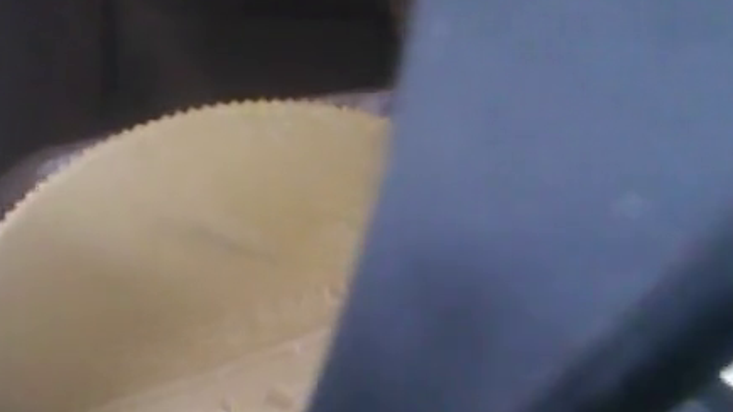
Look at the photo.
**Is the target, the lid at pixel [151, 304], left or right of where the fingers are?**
left

